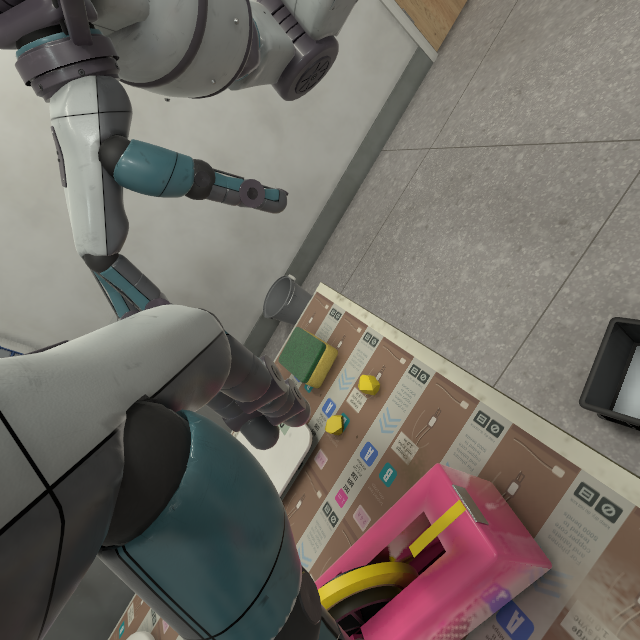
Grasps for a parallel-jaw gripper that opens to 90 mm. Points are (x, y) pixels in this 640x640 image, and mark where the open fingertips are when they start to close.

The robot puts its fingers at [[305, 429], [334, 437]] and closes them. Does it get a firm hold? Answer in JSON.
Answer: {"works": false, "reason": "finger_hits_object"}

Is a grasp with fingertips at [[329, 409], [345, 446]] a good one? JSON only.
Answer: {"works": true}

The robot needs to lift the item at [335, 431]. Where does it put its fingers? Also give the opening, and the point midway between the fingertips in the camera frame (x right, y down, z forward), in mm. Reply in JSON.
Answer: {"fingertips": [[323, 422], [354, 431]], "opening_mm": 65, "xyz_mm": [24, 138, 548]}

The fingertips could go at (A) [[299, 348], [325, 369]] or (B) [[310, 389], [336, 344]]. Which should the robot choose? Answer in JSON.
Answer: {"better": "B", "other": "too_narrow"}

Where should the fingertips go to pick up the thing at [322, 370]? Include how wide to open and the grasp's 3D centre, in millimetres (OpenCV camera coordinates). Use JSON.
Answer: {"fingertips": [[298, 382], [324, 333]], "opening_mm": 86, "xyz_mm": [-13, 58, 651]}

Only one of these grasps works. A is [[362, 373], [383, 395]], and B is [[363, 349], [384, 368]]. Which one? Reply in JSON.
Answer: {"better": "A", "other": "misses"}

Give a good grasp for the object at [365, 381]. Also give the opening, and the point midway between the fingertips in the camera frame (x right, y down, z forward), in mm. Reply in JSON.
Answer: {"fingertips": [[365, 402], [379, 369]], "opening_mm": 44, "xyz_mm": [65, 82, 529]}

